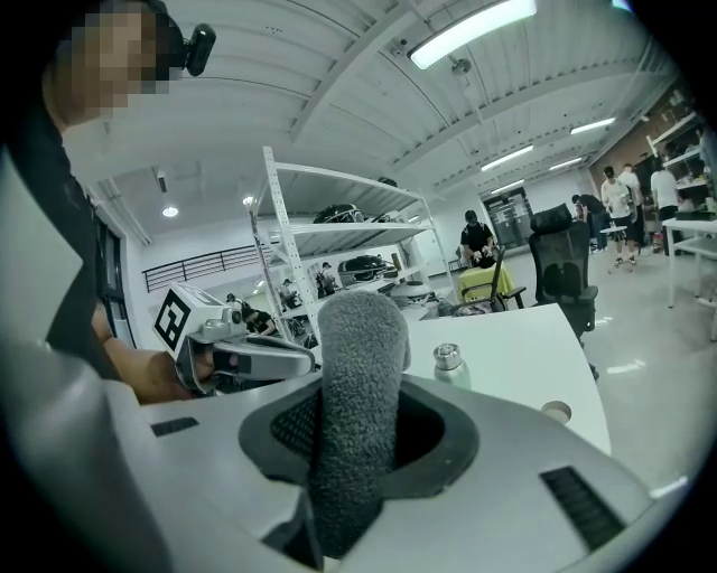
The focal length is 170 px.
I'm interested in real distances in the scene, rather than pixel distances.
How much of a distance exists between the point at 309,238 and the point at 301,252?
11.94 inches

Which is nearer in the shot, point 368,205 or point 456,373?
point 456,373

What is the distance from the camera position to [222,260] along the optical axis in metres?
5.313

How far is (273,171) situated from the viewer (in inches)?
30.26

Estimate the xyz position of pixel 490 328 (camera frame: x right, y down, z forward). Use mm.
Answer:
(482, 154, 534)

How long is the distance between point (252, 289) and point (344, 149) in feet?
19.463

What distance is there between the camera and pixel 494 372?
0.331 m

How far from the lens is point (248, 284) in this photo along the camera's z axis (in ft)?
19.202

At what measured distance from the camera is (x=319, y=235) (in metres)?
1.077

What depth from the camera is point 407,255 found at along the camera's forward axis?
2.492 metres

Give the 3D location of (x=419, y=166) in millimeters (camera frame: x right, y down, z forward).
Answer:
(1219, -2523, 2985)

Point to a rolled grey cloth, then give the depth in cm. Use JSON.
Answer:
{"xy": [359, 382], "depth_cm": 6.7}

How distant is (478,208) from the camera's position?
4.596 metres

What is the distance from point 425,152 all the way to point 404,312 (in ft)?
8.648

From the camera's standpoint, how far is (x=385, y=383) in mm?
68

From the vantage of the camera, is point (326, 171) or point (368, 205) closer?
point (326, 171)

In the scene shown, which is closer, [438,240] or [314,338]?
[314,338]

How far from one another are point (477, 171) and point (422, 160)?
70.37 inches
